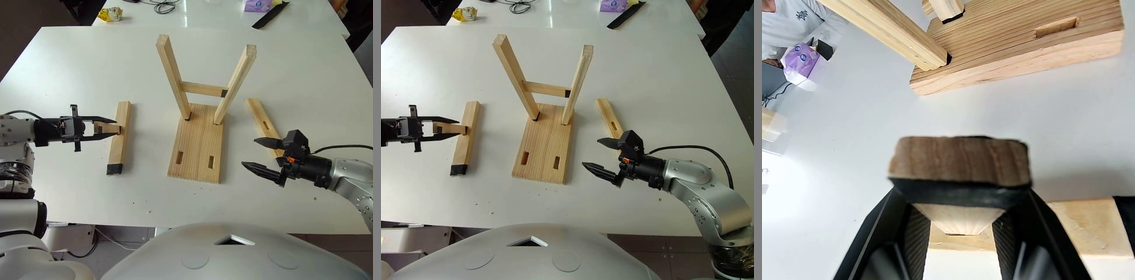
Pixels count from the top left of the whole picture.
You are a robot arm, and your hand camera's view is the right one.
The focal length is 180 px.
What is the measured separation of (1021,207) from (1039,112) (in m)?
0.133

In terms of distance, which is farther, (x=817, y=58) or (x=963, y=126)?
(x=817, y=58)

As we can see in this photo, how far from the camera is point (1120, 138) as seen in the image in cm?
13.1

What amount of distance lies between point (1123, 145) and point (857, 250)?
0.173 metres

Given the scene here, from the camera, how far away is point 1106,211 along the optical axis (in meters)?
0.112

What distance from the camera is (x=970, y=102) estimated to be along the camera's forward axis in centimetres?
22.0

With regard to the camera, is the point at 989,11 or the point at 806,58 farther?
the point at 806,58

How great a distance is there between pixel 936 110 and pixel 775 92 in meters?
1.003

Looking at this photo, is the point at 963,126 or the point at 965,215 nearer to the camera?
the point at 965,215

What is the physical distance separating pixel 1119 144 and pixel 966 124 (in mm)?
135

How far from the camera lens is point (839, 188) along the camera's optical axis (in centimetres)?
28.4

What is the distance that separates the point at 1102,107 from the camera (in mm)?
146

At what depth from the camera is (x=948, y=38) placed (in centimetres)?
25.3

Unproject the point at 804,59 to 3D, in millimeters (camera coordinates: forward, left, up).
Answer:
(619, 526, 324)

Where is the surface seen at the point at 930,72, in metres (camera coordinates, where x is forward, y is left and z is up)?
(0.242, 0.032, 0.108)

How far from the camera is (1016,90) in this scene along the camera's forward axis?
0.195m

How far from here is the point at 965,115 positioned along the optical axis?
0.707 feet
